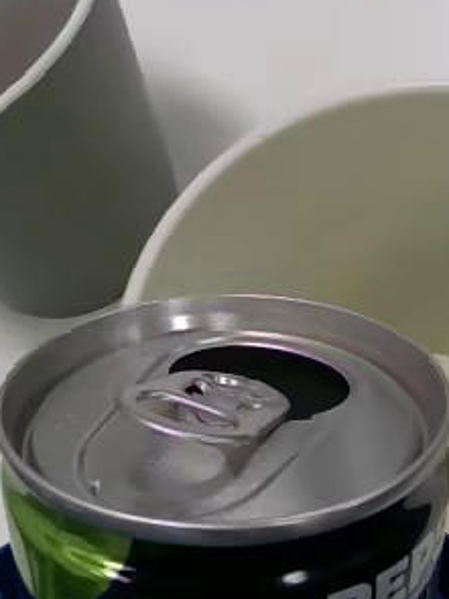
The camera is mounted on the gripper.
- range offset the point at column 114, row 3 behind the point at column 33, row 80: 2 inches
- distance between the point at column 194, row 275 and the point at column 33, row 80: 4 inches
- camera depth of the point at column 289, row 220: 13 inches
- the point at column 194, row 275 distance from viewpoint: 12 inches
- the point at column 200, row 238 depth estimate: 12 inches
- farther item, the point at column 59, row 39 vs the point at column 129, row 74: The point at column 129, row 74
